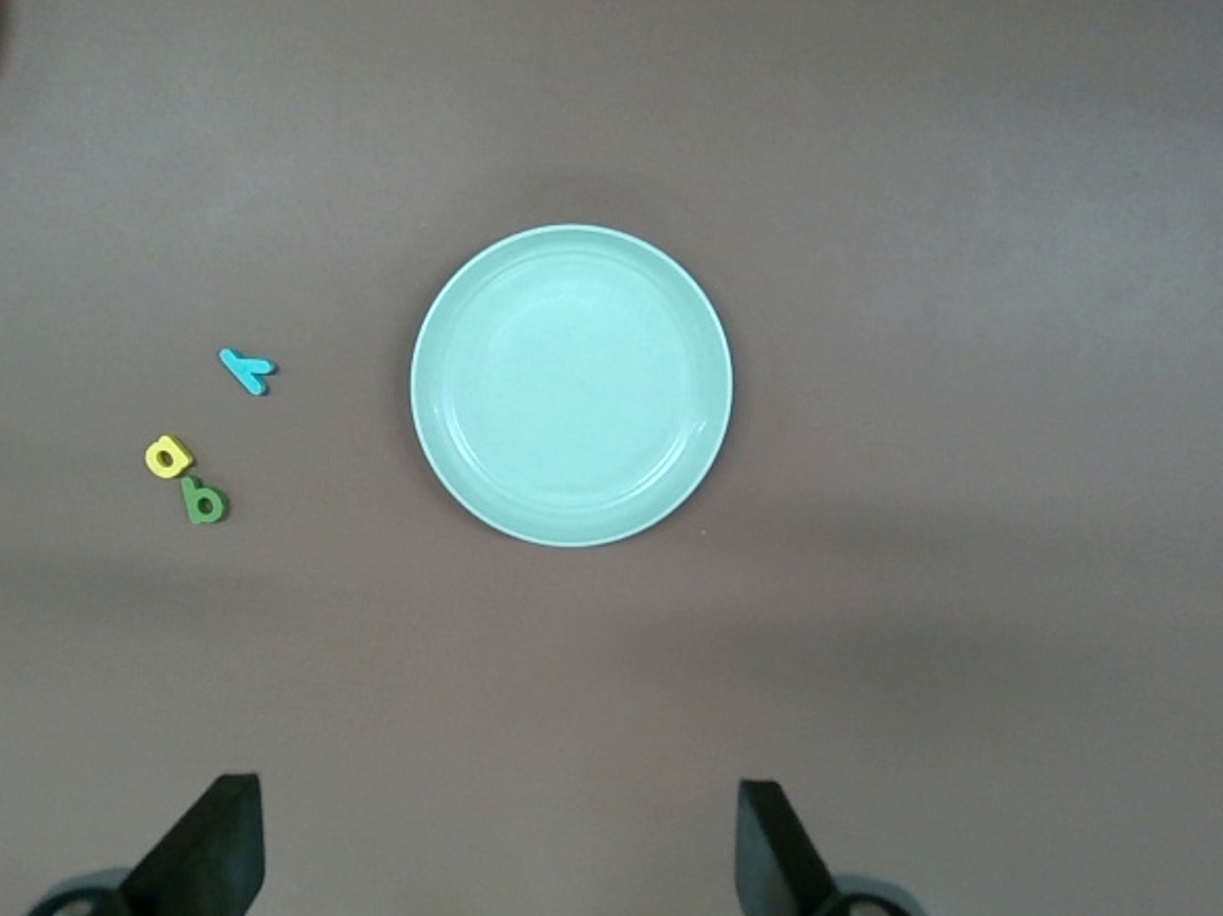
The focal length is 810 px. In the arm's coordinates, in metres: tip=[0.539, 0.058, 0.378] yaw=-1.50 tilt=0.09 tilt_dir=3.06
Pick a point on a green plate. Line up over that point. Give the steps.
Green plate: at (570, 366)
Going straight down, the gripper lands at: (545, 477)
Error right in the image ≈ 0.016 m
Error up in the image ≈ 0.073 m
Image right, in the arm's axes = (cos(yaw), sin(yaw)) = (cos(-1.50), sin(-1.50)) = (0.071, -0.997)
Image up, in the arm's axes = (-sin(yaw), cos(yaw)) = (0.997, 0.071)
Move = error right · image right + error up · image up = 0.016 · (0.071, -0.997) + 0.073 · (0.997, 0.071) = (0.074, -0.011) m
Goal = tip + move = (0.539, 0.058) + (0.074, -0.011) = (0.613, 0.047) m
Distance to move = √(0.074² + (-0.011)²) = 0.075 m
Lined up before the move (within 0.02 m)? 0.075 ≥ 0.02, so no
